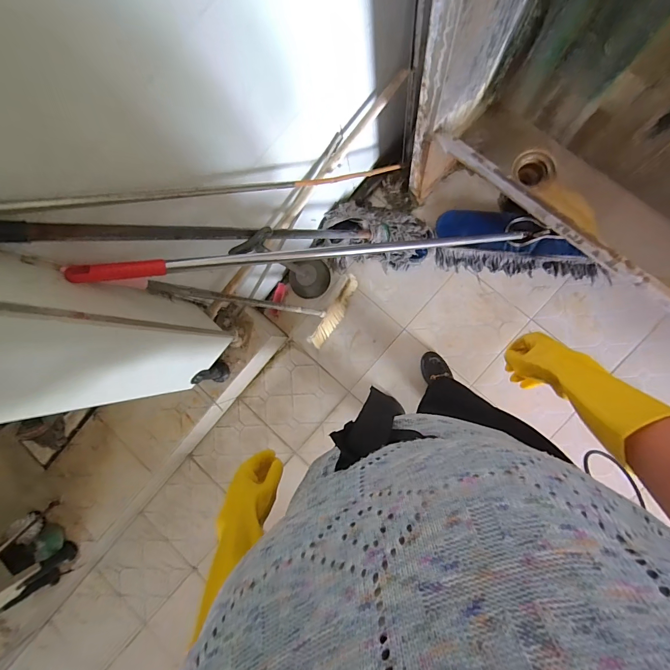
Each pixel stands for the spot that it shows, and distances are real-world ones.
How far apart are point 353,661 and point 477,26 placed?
0.930 meters

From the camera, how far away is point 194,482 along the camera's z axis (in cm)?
158.3

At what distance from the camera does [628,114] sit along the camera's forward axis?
3.042 ft

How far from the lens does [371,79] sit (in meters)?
0.981

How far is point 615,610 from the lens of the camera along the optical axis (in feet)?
0.458

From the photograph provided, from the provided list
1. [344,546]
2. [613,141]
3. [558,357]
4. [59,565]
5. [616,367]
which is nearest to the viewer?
[344,546]

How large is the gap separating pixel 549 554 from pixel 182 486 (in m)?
1.707

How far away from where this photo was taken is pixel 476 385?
52.57 inches

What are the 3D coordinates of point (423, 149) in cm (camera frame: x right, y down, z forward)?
(24.7, -51.8, 100.6)

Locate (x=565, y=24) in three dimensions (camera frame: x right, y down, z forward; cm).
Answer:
(55.8, -75.5, 87.4)

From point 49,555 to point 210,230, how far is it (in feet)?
4.878

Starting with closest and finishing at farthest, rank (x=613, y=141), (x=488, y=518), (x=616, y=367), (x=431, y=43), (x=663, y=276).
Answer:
(x=488, y=518) < (x=431, y=43) < (x=613, y=141) < (x=663, y=276) < (x=616, y=367)

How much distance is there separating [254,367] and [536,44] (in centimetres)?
134.5

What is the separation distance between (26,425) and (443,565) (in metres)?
1.834

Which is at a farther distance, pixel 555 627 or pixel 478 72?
pixel 478 72

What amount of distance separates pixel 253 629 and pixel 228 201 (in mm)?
908

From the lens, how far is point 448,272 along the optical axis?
4.433 ft

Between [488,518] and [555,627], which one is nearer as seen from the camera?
[555,627]

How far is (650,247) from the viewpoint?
3.603ft

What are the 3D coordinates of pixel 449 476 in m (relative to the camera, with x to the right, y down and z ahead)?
(0.067, 0.082, 0.209)

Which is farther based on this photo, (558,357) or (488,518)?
(558,357)

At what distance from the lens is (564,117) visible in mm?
1038

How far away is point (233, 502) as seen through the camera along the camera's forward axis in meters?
0.513
